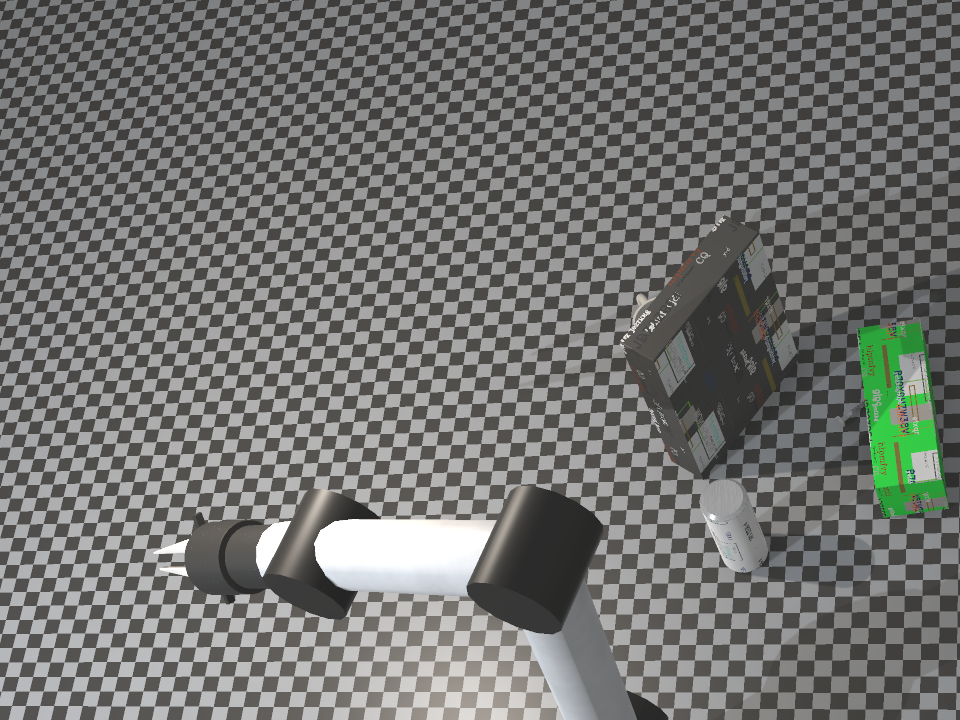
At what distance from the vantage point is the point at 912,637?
7.946 feet

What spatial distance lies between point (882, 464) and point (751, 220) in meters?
0.440

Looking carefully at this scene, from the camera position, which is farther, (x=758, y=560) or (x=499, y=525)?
(x=758, y=560)

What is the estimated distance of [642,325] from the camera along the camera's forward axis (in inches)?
94.92

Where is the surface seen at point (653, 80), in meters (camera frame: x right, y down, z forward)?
(0.229, -0.369, 2.939)

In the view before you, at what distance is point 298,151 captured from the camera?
3053 millimetres

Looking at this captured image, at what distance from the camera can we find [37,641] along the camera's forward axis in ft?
9.016

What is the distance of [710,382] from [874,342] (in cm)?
20.2

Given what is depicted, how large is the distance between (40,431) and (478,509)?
63.6 centimetres

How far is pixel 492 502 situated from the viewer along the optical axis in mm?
2666

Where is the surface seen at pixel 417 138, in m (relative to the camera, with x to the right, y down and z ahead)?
(-0.084, -0.299, 3.004)

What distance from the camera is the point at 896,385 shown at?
251.0cm

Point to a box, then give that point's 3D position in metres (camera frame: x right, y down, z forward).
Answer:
[711, 347], at (0.257, -0.014, 2.469)

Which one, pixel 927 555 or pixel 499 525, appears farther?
pixel 927 555

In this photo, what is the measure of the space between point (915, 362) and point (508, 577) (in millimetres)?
828

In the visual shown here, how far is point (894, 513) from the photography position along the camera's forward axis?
2.498 meters

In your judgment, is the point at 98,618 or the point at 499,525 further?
the point at 98,618

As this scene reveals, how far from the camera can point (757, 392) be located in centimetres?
260.4
